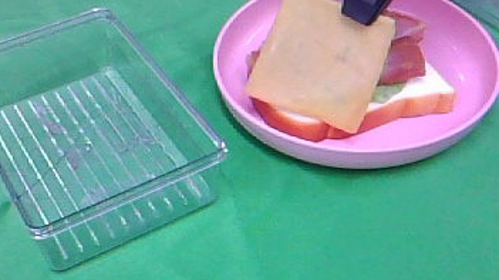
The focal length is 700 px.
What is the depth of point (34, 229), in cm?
40.2
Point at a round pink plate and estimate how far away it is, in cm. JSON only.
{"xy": [458, 46], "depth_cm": 55.0}
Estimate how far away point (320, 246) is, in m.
0.447
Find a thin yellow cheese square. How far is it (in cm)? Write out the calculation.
Position in the image: (319, 64)
Edge pixels: (267, 38), (377, 78)
Apparent size = sqrt((377 - 267)**2 + (78 - 38)**2) = 117 px
True size ~ 8.5 cm
Depth = focal length * true size / apparent size = 700 * 8.5 / 117 = 50.9 cm
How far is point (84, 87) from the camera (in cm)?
56.0
